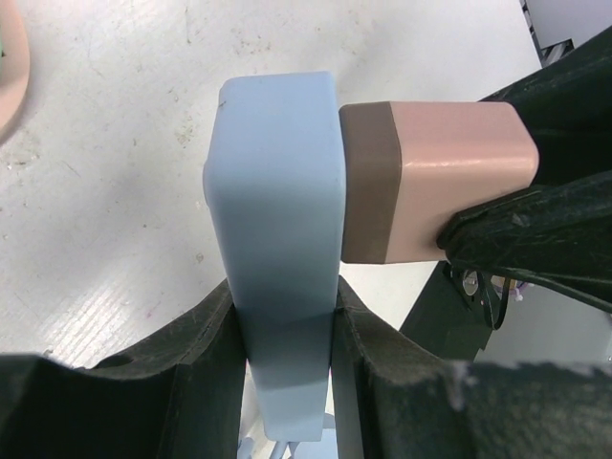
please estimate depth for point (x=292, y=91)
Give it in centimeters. ~9.2cm
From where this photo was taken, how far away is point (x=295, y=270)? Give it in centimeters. ~9.4cm
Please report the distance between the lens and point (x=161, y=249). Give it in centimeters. ~24.4cm
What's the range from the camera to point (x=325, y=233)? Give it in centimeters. ~8.6cm
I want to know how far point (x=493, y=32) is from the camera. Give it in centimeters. ~46.2cm
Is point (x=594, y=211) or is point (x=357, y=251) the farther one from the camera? Point (x=357, y=251)
